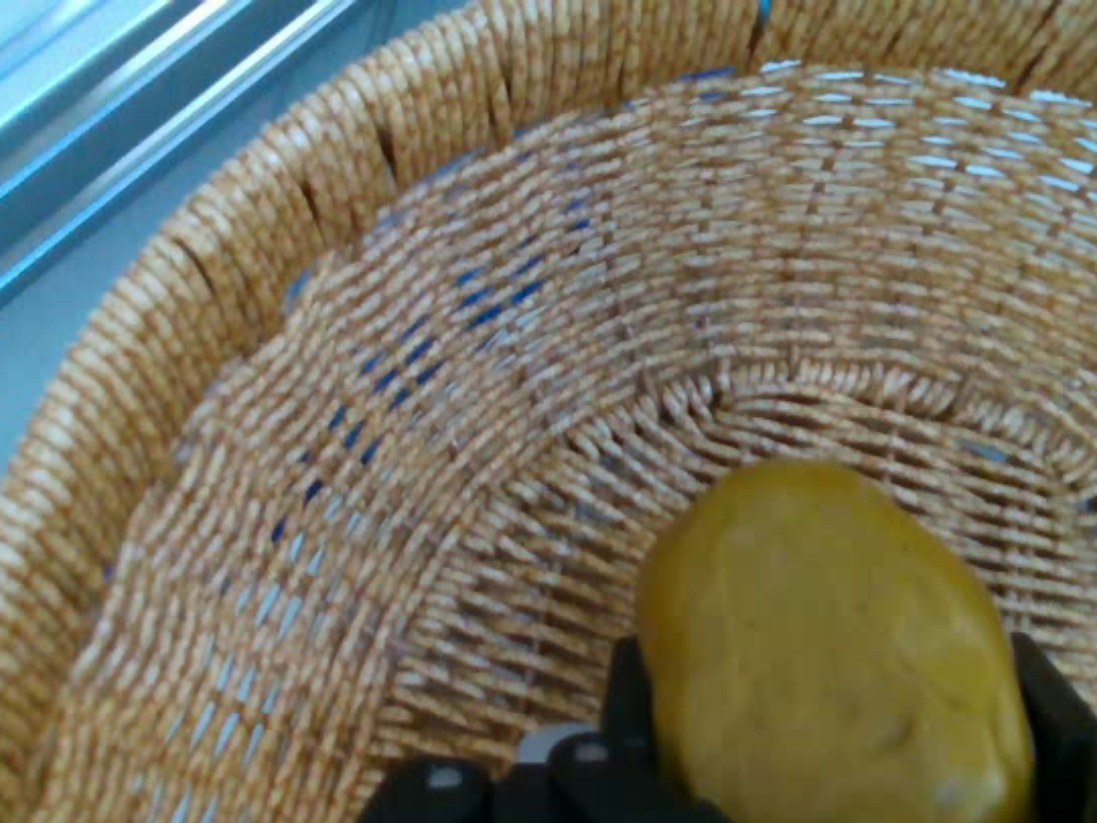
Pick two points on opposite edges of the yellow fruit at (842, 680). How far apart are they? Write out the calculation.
Physical size ≈ 4.4 cm
Endpoints: (655, 714), (1008, 651)
Size in the image = sqrt((1008 - 655)^2 + (714 - 651)^2) = 359 px
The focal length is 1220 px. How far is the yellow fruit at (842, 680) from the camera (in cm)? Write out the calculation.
Distance from the camera = focal length * physical size / size in the image = 1220 * 4.4 / 359 = 15.0 cm
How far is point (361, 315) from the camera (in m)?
0.204
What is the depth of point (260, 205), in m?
0.178
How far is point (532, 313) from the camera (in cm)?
22.9
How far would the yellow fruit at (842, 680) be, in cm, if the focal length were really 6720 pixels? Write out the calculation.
Distance from the camera = focal length * physical size / size in the image = 6720 * 4.4 / 359 = 82.4 cm
